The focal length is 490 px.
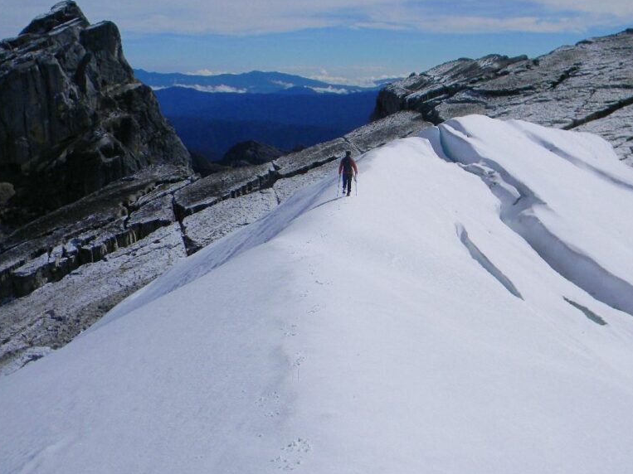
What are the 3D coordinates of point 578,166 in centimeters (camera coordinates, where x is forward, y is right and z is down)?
(1969, 1093, -295)

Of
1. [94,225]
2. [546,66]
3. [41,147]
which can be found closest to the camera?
[94,225]

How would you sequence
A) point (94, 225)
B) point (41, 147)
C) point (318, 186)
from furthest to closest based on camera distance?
point (41, 147)
point (94, 225)
point (318, 186)

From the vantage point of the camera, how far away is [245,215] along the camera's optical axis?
21388 mm

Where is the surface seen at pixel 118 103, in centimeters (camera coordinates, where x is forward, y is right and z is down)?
(4588, -1814, -1233)

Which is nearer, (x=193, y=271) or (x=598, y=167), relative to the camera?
(x=193, y=271)

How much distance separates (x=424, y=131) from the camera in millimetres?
24119

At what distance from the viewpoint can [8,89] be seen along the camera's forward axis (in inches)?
1555

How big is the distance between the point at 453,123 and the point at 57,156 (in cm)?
3304

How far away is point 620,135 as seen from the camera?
23356mm

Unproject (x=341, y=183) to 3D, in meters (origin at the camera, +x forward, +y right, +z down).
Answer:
(16.12, 0.84, -1.77)

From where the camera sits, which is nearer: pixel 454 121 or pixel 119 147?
pixel 454 121

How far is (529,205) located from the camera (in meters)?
16.2

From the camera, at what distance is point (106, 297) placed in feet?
56.5

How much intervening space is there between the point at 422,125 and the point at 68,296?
20601 mm

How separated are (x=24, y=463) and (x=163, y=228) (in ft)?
54.6

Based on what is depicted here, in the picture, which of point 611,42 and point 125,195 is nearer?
point 125,195

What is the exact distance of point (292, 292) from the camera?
8635 millimetres

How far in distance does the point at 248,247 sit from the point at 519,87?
24.3m

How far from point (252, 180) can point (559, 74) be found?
22105 millimetres

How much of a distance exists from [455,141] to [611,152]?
7.46 m

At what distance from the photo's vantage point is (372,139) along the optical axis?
27987mm

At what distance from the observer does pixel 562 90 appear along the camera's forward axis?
2925cm
